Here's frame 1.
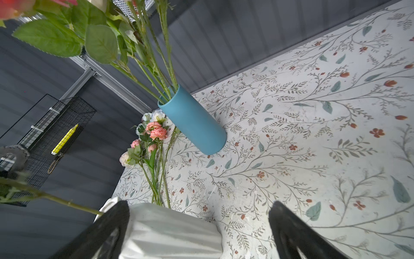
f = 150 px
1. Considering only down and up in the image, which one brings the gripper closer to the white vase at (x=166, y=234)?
Down.
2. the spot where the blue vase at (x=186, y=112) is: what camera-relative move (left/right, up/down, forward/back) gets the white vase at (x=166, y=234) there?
1.6 cm right, 17.5 cm up, 13.4 cm forward.
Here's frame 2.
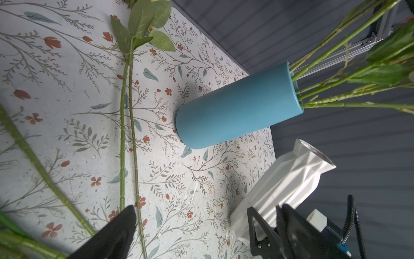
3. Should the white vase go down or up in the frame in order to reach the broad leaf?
Up.
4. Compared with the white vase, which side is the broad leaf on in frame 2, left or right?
Left.
